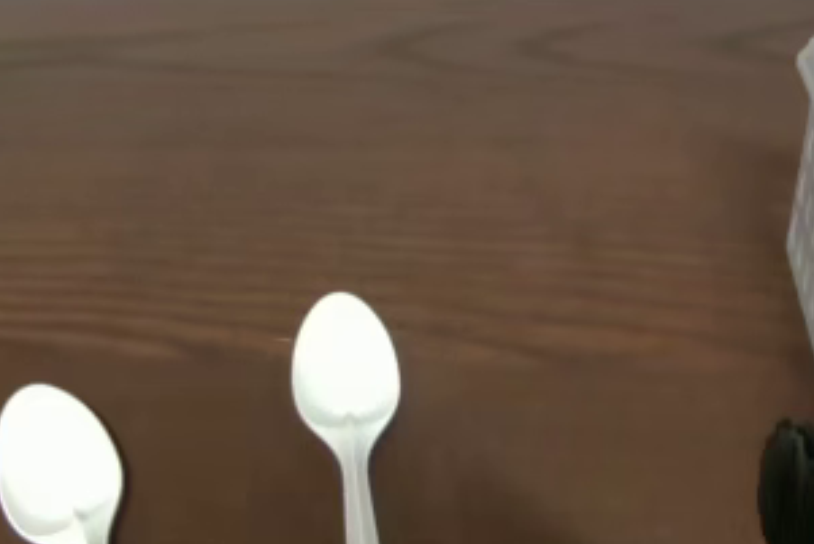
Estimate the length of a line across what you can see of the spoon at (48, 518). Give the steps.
Physical span ≈ 3.2 cm
Edge pixels: (10, 523), (115, 510)
Span in pixels = √((115 − 10)² + (523 − 510)²) = 106 px
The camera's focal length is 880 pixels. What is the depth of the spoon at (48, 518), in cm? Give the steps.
Distance from the camera = focal length × physical span / span in pixels = 880 × 3.2 / 106 = 26.6 cm
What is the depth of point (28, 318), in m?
0.359
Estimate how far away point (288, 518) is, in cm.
27.7
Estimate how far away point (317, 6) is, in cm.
58.9
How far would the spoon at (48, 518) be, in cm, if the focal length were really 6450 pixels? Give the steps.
Distance from the camera = focal length × physical span / span in pixels = 6450 × 3.2 / 106 = 194.7 cm
